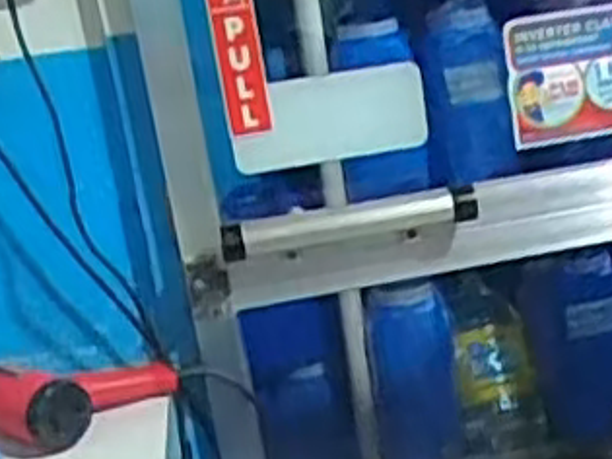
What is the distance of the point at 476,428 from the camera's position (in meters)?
2.418

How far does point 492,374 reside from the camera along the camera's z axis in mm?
2319

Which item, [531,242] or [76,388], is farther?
[531,242]

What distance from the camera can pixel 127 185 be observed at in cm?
130.3

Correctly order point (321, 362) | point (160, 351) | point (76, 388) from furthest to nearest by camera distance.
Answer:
point (321, 362) → point (160, 351) → point (76, 388)

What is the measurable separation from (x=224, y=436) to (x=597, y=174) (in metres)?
0.563

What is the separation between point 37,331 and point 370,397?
3.535 ft

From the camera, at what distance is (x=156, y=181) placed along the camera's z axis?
133.7 centimetres

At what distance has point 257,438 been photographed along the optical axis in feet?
4.609

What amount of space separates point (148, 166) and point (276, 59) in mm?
993

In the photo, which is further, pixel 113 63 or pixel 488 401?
pixel 488 401

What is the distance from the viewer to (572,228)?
143.4cm

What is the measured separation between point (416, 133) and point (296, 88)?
167 millimetres

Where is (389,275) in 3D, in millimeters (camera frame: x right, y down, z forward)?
(99, 54, 1334)

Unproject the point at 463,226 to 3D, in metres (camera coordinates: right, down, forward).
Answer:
(0.185, -0.003, 1.315)

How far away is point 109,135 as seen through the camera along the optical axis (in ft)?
4.150

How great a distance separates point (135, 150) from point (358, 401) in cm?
117.9

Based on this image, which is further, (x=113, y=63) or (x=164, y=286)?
(x=164, y=286)

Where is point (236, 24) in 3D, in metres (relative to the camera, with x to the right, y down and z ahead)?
(-0.076, -0.226, 1.253)

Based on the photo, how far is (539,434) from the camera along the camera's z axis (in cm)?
247.0

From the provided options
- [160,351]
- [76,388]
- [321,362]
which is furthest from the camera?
[321,362]

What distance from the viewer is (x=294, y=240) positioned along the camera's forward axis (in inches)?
49.36

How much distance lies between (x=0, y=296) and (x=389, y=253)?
450mm
